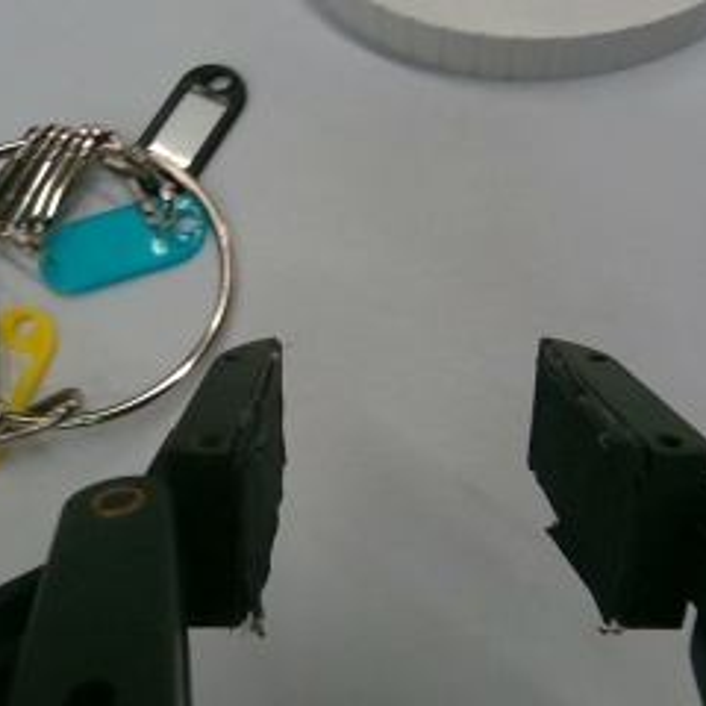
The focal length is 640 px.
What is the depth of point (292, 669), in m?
0.146
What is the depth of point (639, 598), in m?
0.070
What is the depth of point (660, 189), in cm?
17.4
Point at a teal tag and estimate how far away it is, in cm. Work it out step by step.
Pixel: (113, 248)
Endpoints: (38, 268), (205, 219)
Size in pixels = √((205 − 38)² + (268 − 219)²) = 174 px
True size ≈ 4.9 cm
Depth = focal length × true size ÷ size in pixels = 640 × 4.9 ÷ 174 = 18.0 cm
